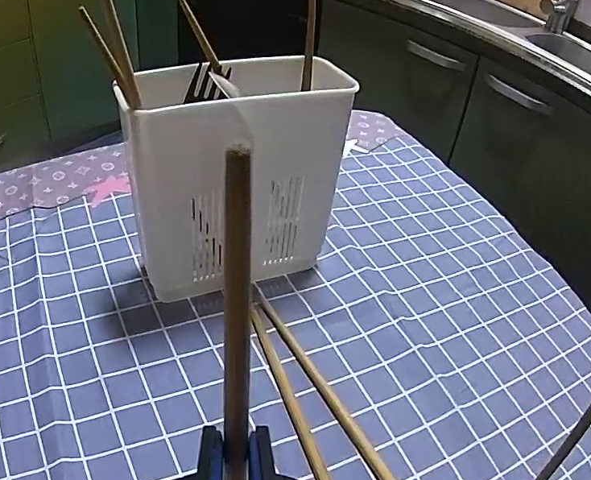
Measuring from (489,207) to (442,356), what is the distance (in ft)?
0.742

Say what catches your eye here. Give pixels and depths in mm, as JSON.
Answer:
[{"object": "dark fork-like utensil", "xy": [209, 84], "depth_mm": 314}, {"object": "desk", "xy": [44, 374], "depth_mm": 292}, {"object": "white utensil holder", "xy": [180, 163], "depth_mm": 280}]

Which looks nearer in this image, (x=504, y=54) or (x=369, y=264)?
(x=369, y=264)

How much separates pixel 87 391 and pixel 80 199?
0.713 feet

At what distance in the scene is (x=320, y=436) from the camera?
0.288 metres

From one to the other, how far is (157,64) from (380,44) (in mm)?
1000

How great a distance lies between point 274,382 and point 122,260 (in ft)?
0.538

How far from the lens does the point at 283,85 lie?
0.338 m

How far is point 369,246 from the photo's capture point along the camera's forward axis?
1.416 ft

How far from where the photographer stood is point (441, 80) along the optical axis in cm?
92.5

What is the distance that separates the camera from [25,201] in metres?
0.432

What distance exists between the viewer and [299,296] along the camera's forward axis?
1.234ft

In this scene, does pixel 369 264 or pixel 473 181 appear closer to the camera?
pixel 369 264

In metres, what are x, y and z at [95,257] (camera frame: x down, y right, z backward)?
(0.011, -0.163, -0.383)

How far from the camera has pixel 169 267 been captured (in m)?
0.332

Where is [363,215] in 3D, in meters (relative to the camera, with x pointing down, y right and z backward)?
(-0.024, 0.064, -0.467)

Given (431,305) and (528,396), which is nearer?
(528,396)

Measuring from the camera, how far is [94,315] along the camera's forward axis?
0.338 m
